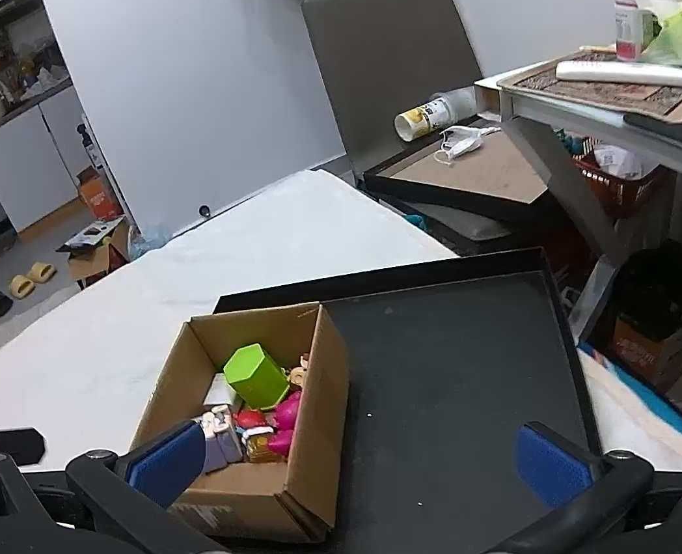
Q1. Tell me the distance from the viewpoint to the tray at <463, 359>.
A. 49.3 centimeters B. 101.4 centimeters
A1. A

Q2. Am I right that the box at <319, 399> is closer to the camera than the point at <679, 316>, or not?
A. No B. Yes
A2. B

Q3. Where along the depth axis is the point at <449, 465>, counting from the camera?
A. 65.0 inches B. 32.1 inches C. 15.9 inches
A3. C

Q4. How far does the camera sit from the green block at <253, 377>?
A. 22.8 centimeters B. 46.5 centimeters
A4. B

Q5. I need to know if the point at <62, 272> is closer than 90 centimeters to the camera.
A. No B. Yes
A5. A

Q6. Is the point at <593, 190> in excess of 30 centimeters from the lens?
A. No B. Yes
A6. B

